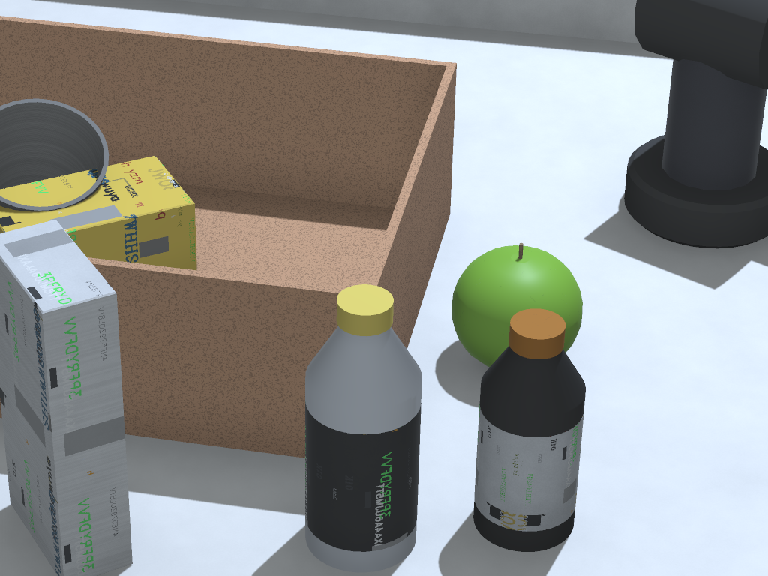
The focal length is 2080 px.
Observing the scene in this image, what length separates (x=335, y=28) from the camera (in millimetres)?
1734

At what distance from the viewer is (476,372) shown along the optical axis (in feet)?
4.327

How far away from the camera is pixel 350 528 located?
113.8 cm

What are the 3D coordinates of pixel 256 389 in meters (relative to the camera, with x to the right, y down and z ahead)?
(-0.075, 0.060, 1.220)

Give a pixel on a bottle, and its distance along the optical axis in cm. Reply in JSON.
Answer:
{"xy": [362, 439], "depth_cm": 110.4}

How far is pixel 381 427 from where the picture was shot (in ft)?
3.614

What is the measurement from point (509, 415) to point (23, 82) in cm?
53.1

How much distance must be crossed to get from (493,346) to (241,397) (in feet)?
0.540

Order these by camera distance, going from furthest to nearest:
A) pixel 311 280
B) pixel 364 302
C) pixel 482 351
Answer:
pixel 311 280 > pixel 482 351 > pixel 364 302

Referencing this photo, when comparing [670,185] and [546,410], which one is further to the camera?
[670,185]

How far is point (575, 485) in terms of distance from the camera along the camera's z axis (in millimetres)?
1168

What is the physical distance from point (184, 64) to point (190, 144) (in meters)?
0.063

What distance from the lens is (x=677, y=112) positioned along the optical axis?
1434mm

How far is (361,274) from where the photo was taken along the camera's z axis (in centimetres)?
140.7

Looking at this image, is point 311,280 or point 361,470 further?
point 311,280

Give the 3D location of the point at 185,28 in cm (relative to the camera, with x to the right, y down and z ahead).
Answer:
(-16.5, -21.5, 172.7)

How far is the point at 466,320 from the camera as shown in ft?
4.227

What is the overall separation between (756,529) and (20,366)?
0.428 m
